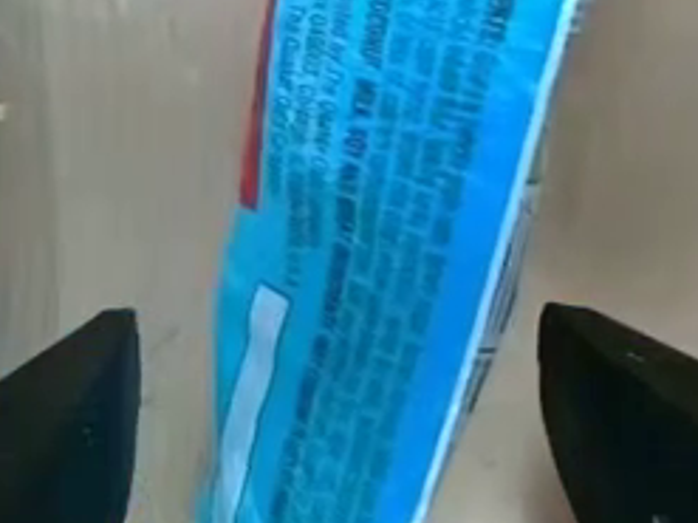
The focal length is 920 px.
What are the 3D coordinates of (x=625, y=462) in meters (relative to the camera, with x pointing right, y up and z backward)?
(0.025, -0.018, -0.090)

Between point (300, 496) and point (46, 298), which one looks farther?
point (46, 298)

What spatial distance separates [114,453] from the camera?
0.093m

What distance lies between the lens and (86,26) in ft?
0.417

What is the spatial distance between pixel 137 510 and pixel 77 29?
8.5 centimetres

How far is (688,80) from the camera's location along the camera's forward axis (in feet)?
0.373

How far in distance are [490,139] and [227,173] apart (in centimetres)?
5.0

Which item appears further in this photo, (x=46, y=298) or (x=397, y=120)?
(x=46, y=298)

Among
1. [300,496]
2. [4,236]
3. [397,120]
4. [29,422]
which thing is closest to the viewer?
[29,422]

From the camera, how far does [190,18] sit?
123 mm

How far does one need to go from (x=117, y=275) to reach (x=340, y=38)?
2.55 inches

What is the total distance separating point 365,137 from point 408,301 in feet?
0.063

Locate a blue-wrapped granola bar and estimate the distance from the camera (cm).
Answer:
[397, 221], 10.2 cm

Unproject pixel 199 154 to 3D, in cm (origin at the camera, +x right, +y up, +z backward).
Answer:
(-2.2, 1.6, -13.2)

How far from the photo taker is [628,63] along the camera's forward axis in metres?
0.114

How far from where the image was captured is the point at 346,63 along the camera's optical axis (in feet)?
0.318

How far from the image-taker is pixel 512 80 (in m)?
0.091

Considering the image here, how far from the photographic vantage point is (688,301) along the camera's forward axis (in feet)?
0.411
